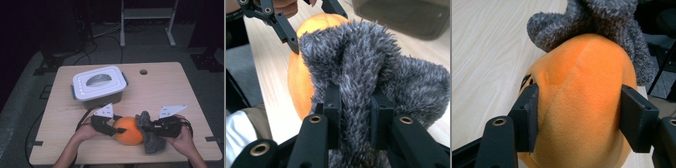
- Find the distance between the grey fuzzy cloth located at [383, 70] and the camera. Report lengths in inches.
= 3.4
- Can you tell how far point [342, 131] is from the camera? Report lengths in inches.
= 3.1
- Which lies at a shorter distance from the camera: point [402, 80] or point [290, 132]?
= point [402, 80]
- I'd like the distance from the camera to point [341, 95]. Report lengths in inches.
= 3.2
- Looking at this photo, what's the depth of point [262, 133]? Report lengths in inches.
= 12.4
- Give the depth of point [271, 57] relative to the camera. Report lengths in inches.
= 12.5
- Kindly provide the distance between point [402, 80] and the grey fuzzy cloth located at [383, 70]. Report lengths in inches.
= 0.6
- camera to point [449, 66] distance pls
Report lengths in inches.
= 9.4
